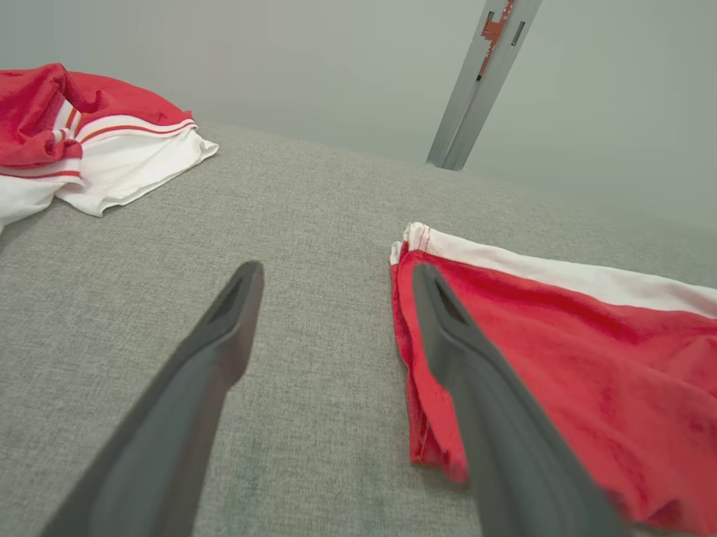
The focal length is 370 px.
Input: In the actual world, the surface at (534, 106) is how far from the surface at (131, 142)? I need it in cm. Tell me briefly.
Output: Between the surface at (534, 106) and the surface at (131, 142), the distance is 63.8cm.
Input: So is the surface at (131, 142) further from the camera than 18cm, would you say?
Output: yes
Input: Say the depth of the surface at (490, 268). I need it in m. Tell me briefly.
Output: Relative to the camera, the surface at (490, 268) sits at a depth of 0.241m.
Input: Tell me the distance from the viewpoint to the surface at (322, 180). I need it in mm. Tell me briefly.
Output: The camera sees the surface at (322, 180) at a depth of 323mm.
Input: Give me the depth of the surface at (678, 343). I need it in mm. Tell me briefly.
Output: The z-distance from the camera to the surface at (678, 343) is 241mm.
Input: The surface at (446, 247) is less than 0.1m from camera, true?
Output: no
